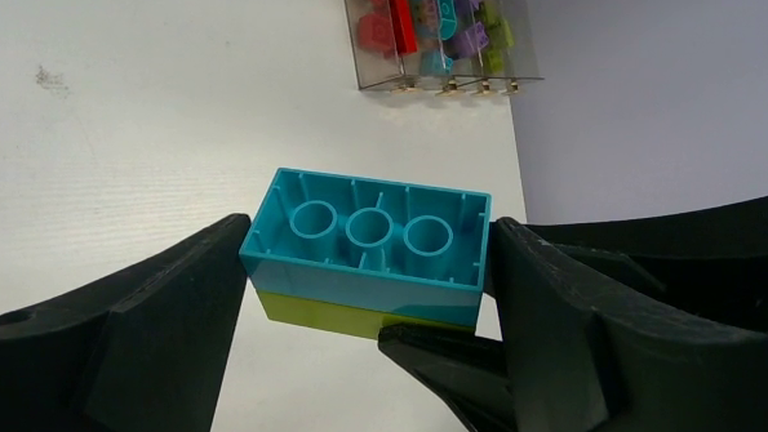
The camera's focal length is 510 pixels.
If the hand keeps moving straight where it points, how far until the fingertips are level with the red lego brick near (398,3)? 406 mm
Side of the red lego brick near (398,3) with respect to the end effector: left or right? right
